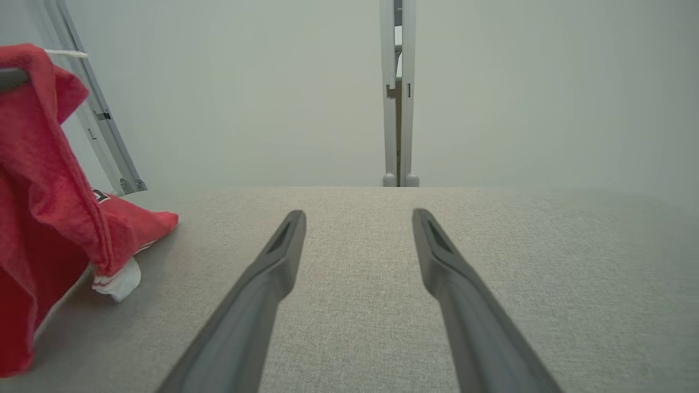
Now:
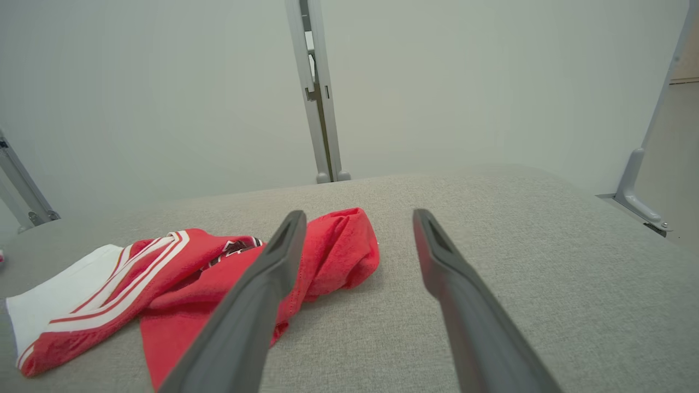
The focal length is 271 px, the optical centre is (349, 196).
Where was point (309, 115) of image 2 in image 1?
[386, 114]
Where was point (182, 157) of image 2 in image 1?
[257, 144]
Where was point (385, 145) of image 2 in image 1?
[463, 152]
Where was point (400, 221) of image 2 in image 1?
[500, 245]
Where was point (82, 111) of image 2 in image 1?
[176, 92]
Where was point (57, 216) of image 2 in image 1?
[143, 185]
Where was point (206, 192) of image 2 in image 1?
[275, 180]
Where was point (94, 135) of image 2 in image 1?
[184, 115]
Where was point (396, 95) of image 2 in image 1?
[484, 99]
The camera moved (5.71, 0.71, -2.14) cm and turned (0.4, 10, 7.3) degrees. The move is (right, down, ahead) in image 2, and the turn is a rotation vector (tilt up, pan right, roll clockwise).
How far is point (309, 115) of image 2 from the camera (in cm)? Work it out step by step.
In image 1: (386, 114)
Lens distortion: small
Without the rotation = (386, 114) rotated by (-0.4, -10, -7.3) degrees = (328, 115)
Disparity in x = 328 − 309 = 19 px
Pixels from centre = 328 − 349 = -21 px
Depth = (focal length × move right − pixels from centre × move ahead) / disparity = (271 × 5.71 − (-21) × (-2.14)) / 19 = (1547.41 − 44.94) / 19 = 1502.47 / 19 = 79.1 cm
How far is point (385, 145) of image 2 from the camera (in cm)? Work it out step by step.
In image 1: (463, 152)
Lens distortion: small
Without the rotation = (463, 152) rotated by (-0.4, -10, -7.3) degrees = (405, 146)
Disparity in x = 405 − 385 = 20 px
Pixels from centre = 405 − 349 = 56 px
Depth = (focal length × move right − pixels from centre × move ahead) / disparity = (271 × 5.71 − 56 × (-2.14)) / 20 = (1547.41 − (-119.84)) / 20 = 1667.25 / 20 = 83.4 cm
